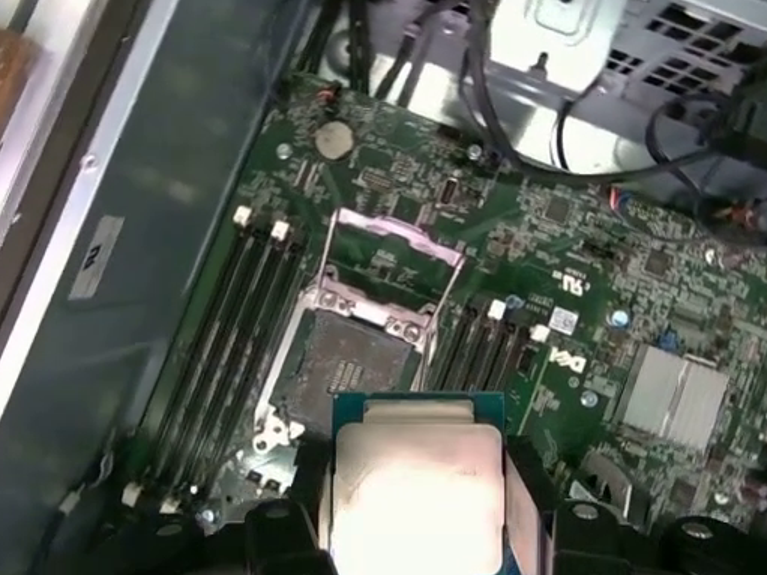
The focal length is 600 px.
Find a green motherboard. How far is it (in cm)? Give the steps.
Position in the image: (632, 353)
Edge pixels: (202, 271), (742, 477)
Span in the image = sqrt((742 - 202)^2 + (477 - 271)^2) = 578 px
Physical span: about 29.7 cm
Distance from the camera = focal length * physical span / span in the image = 600 * 29.7 / 578 = 30.8 cm
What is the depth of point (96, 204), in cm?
17.0
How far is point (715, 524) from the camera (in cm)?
10.5
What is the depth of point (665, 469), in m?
0.30
